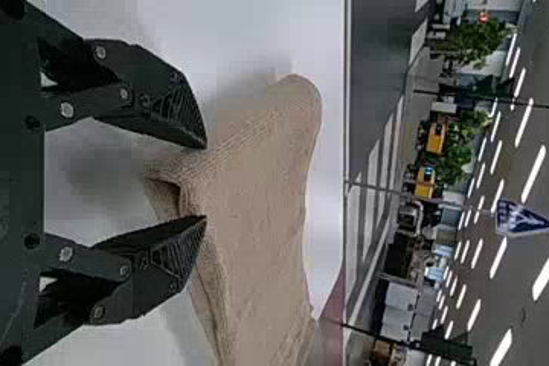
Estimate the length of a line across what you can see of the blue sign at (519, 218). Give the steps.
Real span: about 43.9 cm
Edges: (496, 218), (546, 218)
Apparent span = 546 - 496 = 50 px
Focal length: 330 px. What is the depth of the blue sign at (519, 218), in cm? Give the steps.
Depth = focal length * real span / apparent span = 330 * 43.9 / 50 = 289.7 cm
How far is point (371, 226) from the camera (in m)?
5.94
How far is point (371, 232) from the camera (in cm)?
606.5
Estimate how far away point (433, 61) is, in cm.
886.6
